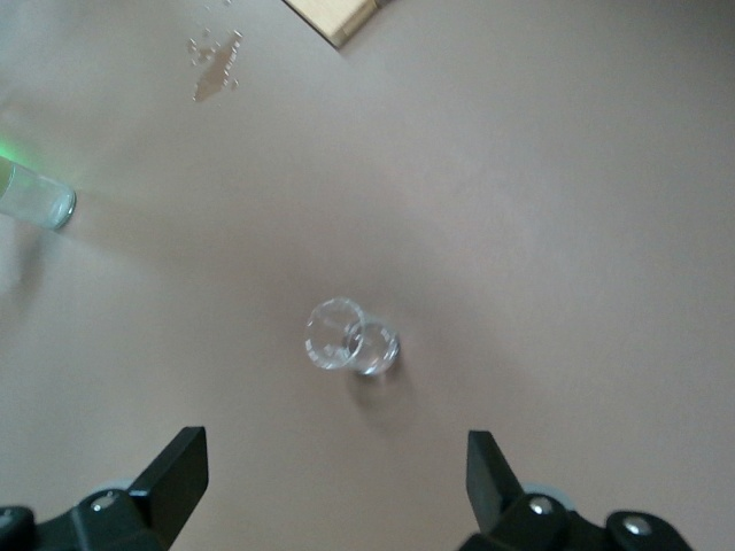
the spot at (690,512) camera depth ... 23.3 centimetres
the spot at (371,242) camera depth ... 38.2 centimetres
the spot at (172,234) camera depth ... 51.9 centimetres
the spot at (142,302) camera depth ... 50.7 centimetres
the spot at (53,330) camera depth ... 57.9 centimetres
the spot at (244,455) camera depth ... 37.8 centimetres
